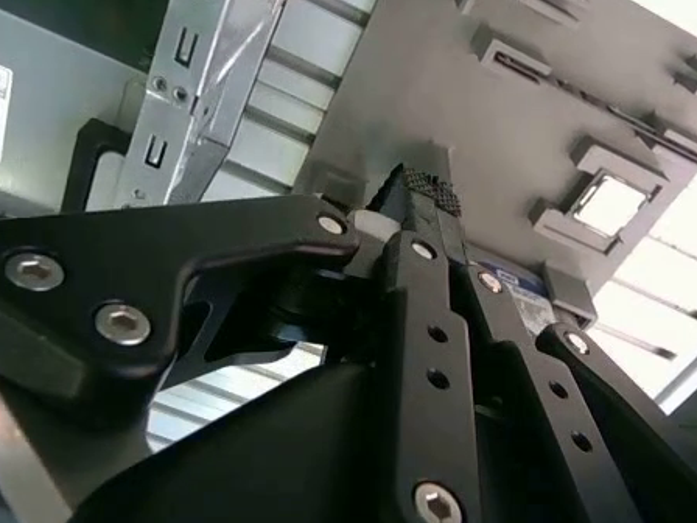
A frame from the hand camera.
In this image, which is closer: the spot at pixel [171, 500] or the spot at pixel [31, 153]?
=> The spot at pixel [171, 500].
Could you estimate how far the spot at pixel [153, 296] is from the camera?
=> 0.081 metres.
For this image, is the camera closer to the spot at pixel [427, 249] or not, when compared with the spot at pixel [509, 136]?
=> Yes.
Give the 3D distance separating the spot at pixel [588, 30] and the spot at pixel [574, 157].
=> 0.073 metres.
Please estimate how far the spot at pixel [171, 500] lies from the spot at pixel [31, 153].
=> 0.193 metres.
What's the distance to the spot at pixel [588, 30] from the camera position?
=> 0.322 metres.
